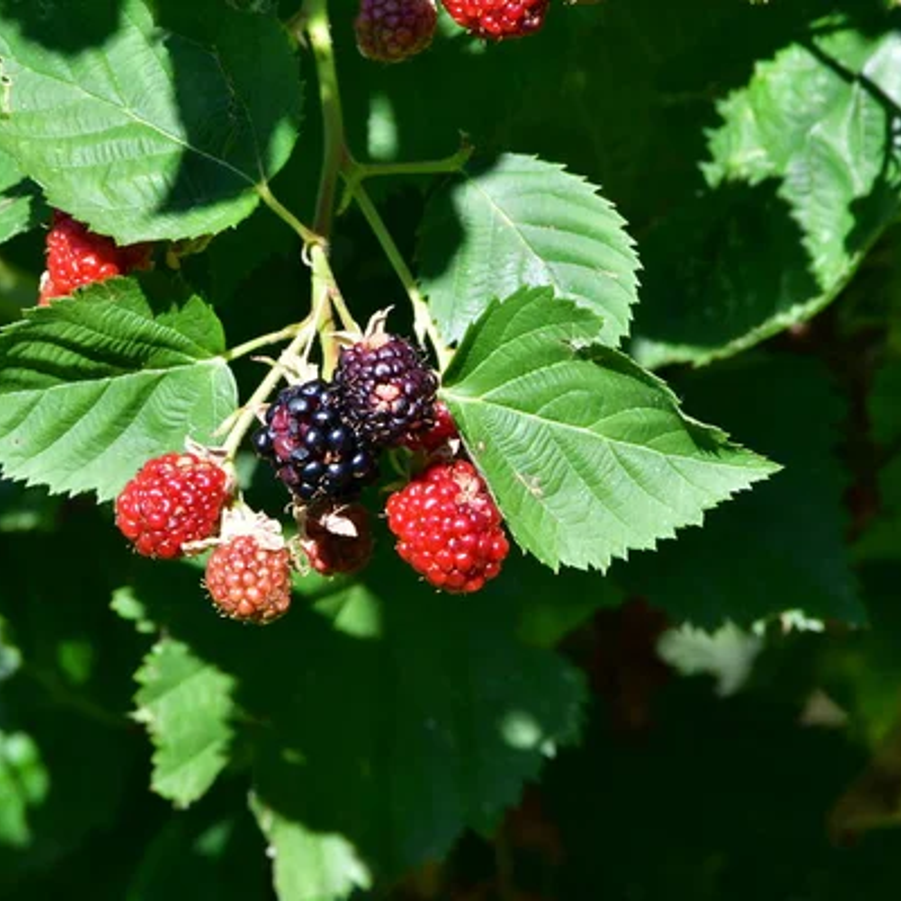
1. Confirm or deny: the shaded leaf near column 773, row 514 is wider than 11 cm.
no
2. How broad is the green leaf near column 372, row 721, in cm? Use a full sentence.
The green leaf near column 372, row 721 is approximately 6.3 cm in width.
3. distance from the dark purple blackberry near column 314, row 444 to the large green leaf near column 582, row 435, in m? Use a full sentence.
The distance from the dark purple blackberry near column 314, row 444 to the large green leaf near column 582, row 435 is 0.040 m.
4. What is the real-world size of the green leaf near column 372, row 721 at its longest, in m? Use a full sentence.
The overall length of the green leaf near column 372, row 721 works out to 0.090 m.
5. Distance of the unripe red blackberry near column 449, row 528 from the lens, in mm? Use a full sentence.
In this image, the depth of the unripe red blackberry near column 449, row 528 is roughly 362 mm.
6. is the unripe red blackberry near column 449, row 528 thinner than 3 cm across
yes
